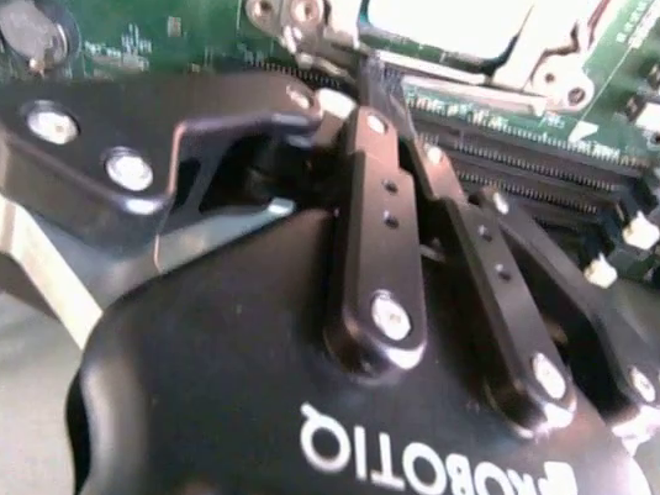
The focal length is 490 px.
Query: Need depth of point x=149, y=117 from the camera.
Result: 79 millimetres.
Query: What's the distance to point x=363, y=58 from the camera position?
Result: 140 millimetres.
Query: Depth of point x=40, y=442 from the viewer?
Result: 107 millimetres.
Query: Tell me the distance from the camera to point x=225, y=136.
Result: 91 millimetres.
Query: Determine whether point x=358, y=266 is positioned at a distance of less than 40 millimetres from the camera.
Result: No.
Query: What is the depth value of point x=275, y=405?
Result: 55 millimetres.
